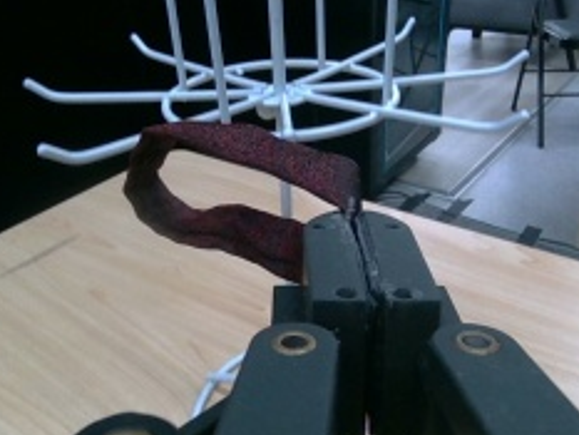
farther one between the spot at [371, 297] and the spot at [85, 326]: spot at [85, 326]
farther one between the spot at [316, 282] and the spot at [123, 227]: spot at [123, 227]
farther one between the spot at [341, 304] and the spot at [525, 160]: spot at [525, 160]
